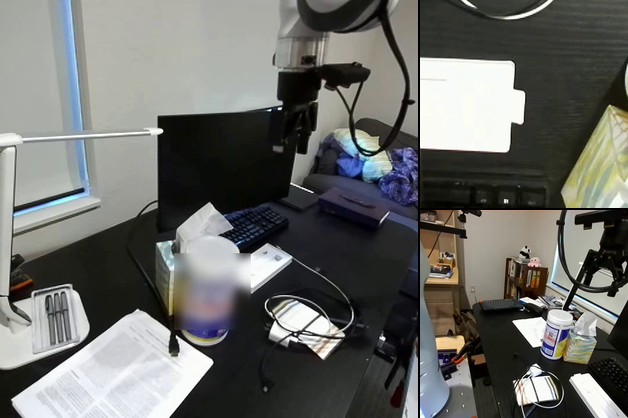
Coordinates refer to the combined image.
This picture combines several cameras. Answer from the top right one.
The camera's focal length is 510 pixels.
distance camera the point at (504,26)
around 52.0 centimetres
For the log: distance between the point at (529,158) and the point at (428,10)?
around 18.9 centimetres
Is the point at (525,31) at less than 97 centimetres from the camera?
yes
